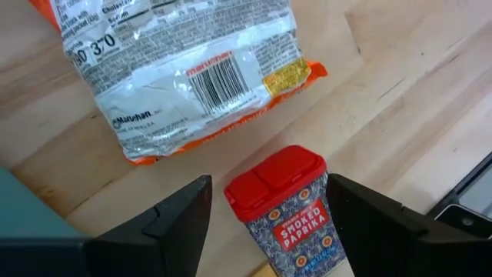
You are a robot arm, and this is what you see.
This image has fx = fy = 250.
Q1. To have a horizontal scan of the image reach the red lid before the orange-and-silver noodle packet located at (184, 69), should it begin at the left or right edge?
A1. right

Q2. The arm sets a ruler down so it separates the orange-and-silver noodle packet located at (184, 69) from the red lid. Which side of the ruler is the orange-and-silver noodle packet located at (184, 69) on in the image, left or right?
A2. left

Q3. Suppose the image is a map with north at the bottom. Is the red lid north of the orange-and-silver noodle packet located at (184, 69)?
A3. yes

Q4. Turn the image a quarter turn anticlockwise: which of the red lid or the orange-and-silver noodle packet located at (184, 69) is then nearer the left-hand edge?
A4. the orange-and-silver noodle packet

